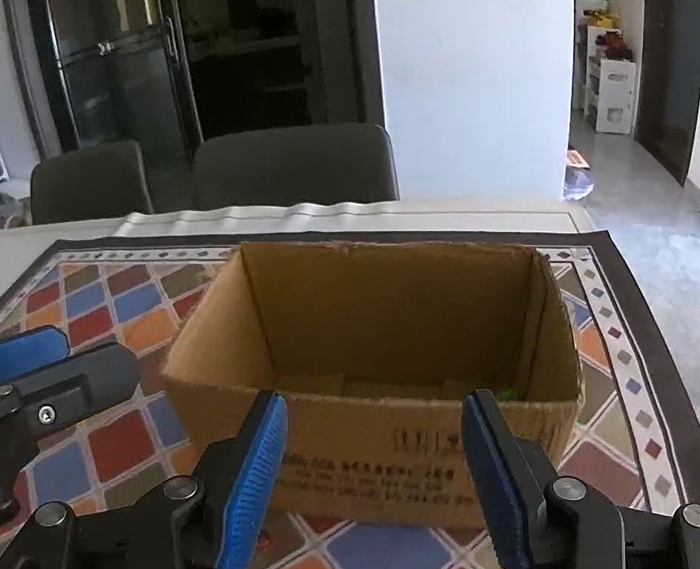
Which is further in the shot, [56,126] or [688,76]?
[688,76]

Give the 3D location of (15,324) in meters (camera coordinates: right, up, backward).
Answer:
(-0.517, -0.064, -0.566)

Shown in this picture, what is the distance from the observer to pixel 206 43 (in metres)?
3.205

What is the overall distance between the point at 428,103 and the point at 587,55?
8.669ft

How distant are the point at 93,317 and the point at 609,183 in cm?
265.3

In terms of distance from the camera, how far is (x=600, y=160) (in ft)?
8.552

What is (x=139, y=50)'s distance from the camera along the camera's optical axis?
1.471 m

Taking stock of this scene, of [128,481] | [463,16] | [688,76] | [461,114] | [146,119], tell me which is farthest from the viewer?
[688,76]

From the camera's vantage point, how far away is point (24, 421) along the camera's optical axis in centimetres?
9.1

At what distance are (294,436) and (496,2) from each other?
1316mm

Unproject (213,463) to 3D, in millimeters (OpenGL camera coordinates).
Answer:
(-30, -38, -90)

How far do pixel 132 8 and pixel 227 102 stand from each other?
6.597 feet

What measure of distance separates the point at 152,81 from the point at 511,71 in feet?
4.284

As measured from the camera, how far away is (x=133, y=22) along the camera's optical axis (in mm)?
1405

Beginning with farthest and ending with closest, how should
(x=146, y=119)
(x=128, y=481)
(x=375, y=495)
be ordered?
(x=146, y=119), (x=128, y=481), (x=375, y=495)

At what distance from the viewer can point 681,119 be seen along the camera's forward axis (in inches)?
93.12

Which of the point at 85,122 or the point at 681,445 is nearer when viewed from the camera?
the point at 681,445

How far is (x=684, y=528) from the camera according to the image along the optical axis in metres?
0.057

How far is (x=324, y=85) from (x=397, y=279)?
142.5 centimetres

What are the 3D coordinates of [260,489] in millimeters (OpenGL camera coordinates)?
(-20, -46, -94)

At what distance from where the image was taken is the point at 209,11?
309.0 cm

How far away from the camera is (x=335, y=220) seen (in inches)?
27.16

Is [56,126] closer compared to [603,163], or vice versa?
[56,126]
